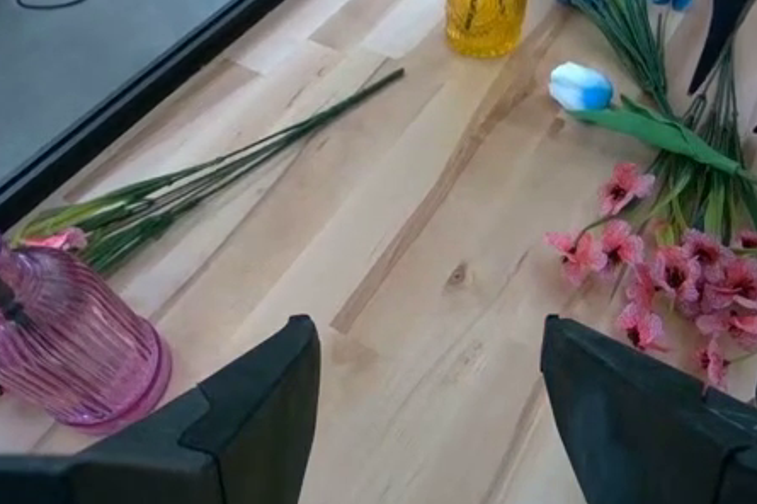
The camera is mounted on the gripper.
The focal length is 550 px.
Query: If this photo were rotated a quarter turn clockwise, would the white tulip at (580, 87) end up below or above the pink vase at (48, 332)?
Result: Below
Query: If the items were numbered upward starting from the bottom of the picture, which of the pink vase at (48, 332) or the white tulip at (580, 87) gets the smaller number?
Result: The pink vase
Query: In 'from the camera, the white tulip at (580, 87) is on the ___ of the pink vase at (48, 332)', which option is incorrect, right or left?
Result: Left
